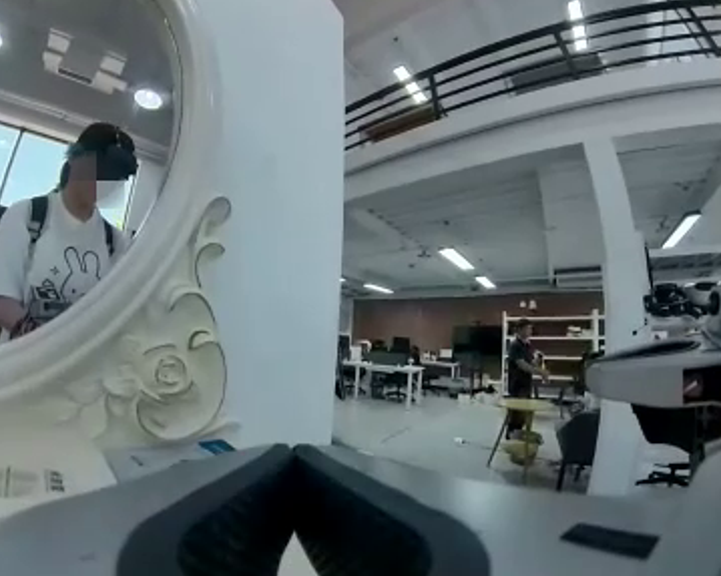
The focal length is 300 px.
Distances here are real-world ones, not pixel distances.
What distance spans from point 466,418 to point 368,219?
3.479m

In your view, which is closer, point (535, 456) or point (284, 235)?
point (284, 235)

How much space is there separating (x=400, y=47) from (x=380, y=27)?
2.006ft

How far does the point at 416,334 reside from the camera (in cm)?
626.2

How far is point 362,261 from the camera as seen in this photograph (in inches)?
198.51

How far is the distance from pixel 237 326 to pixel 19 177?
34.2 centimetres

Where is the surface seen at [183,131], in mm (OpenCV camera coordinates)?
(-209, -198, 304)

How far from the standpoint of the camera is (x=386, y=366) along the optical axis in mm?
5557

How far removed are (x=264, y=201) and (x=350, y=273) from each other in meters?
4.894

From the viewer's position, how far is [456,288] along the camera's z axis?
615.4cm

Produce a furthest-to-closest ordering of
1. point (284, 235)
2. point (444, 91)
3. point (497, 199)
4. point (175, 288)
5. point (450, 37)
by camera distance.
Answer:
point (450, 37) → point (497, 199) → point (444, 91) → point (284, 235) → point (175, 288)

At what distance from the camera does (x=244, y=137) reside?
445mm

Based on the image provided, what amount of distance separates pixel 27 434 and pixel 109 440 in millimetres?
83

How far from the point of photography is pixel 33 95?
0.591 feet

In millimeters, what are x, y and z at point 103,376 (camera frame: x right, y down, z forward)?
(-246, 90, 221)

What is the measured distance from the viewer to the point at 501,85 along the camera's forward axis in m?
2.418

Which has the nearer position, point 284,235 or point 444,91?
point 284,235

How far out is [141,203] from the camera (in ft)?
0.877

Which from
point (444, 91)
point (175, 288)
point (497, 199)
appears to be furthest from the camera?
point (497, 199)

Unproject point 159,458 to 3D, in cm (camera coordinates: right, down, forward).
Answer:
(-19.8, 18.0, 24.0)

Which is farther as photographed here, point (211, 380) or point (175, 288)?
point (211, 380)

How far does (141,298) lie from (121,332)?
0.134ft

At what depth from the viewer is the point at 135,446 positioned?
240 mm
